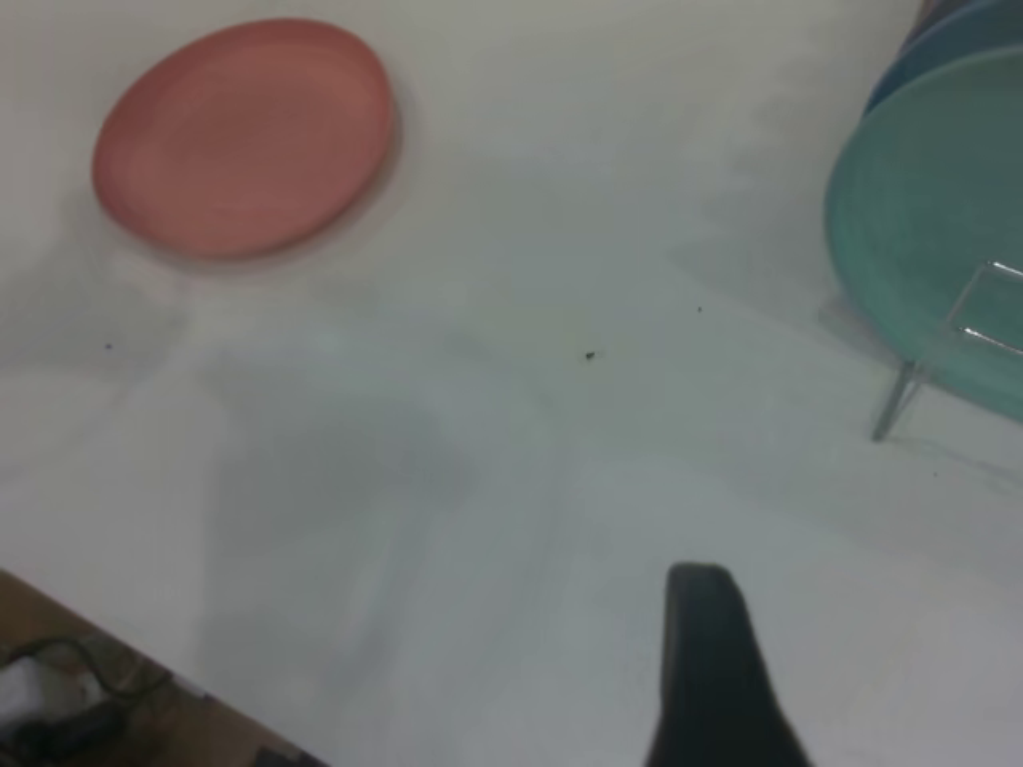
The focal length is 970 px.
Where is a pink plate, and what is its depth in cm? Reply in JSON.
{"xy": [250, 136], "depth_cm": 64.2}
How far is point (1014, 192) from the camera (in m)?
0.403
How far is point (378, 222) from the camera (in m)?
0.596
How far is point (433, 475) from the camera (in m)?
0.502
